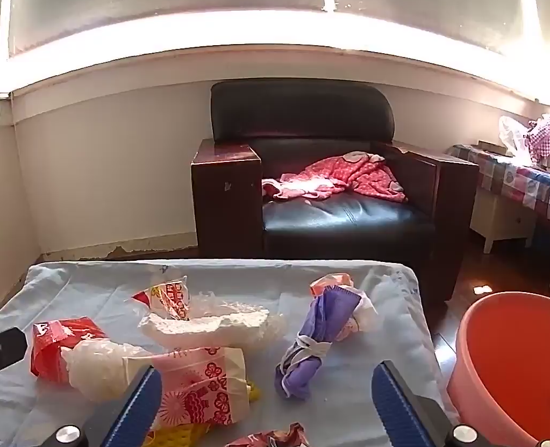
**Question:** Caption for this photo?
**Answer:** Crumpled wrappers on a cloth-covered table

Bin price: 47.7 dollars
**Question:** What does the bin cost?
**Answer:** The bin costs 47.7 dollars.

**Question:** Quick one: depth of the purple wrapper at x=314, y=349 in millimeters? Leave out the unit.
**Answer:** 244

**Question:** Looking at this photo, would you say the pink printed bag at x=207, y=387 is nearer to the camera than the black armchair at x=336, y=183? Answer yes or no.
**Answer:** Yes

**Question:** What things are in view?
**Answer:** Crumpled wrappers and bags on a pale cloth, a gripper, a dark armchair with a red and pink cloth on it, an orange-red bin, and a side table with a checked cloth.

**Question:** For the log: distance between the black armchair at x=336, y=183 and the purple wrapper at x=314, y=349 in millimeters? Leave out the unit.
**Answer:** 1037

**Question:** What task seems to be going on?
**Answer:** Clearing litter off a table

